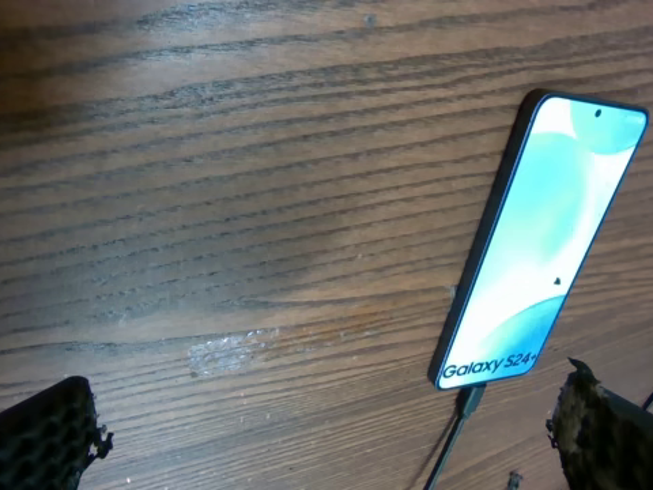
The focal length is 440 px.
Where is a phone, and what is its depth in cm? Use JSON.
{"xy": [576, 134], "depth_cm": 19.0}
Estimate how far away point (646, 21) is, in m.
0.188
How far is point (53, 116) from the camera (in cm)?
11.9
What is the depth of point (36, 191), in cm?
12.6
